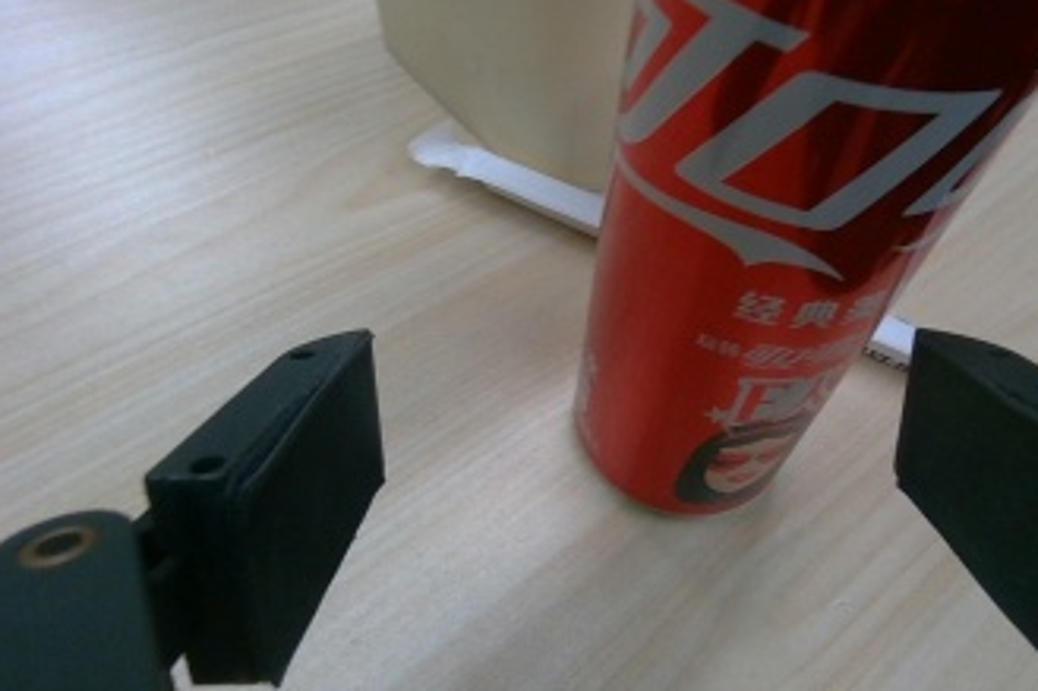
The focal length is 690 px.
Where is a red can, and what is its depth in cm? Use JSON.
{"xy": [837, 61], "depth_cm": 7.6}
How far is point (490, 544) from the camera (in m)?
0.163
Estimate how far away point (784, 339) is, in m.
0.112
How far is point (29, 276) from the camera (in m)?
0.200
